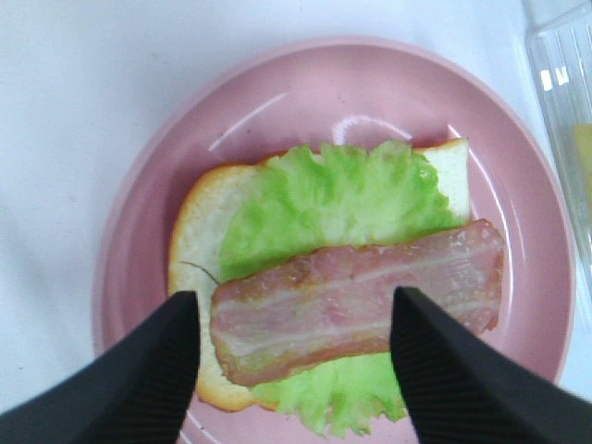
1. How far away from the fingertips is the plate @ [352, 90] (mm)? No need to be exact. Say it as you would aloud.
One hundred eleven millimetres.
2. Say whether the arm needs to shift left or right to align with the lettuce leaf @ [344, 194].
Right.
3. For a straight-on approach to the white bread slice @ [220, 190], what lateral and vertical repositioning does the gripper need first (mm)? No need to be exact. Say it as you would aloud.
Twenty-six millimetres left and seventeen millimetres up.
